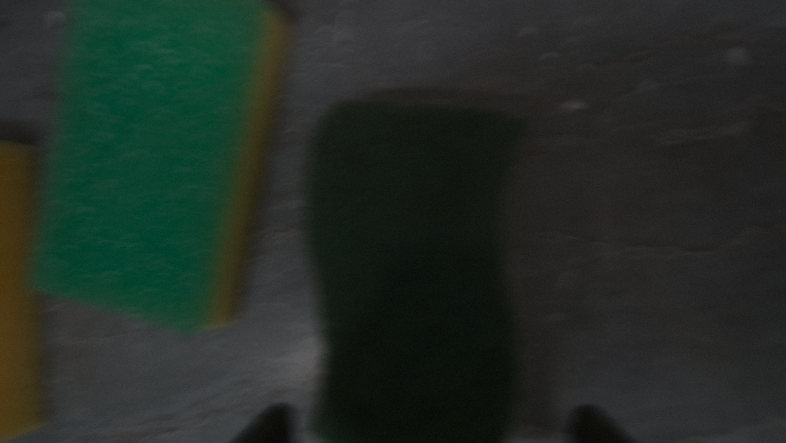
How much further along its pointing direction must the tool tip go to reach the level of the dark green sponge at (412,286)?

1.0 inches

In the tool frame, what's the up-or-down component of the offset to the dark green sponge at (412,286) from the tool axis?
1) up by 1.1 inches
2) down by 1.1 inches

1) up by 1.1 inches

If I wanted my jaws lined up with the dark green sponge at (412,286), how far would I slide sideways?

left by 0.2 inches

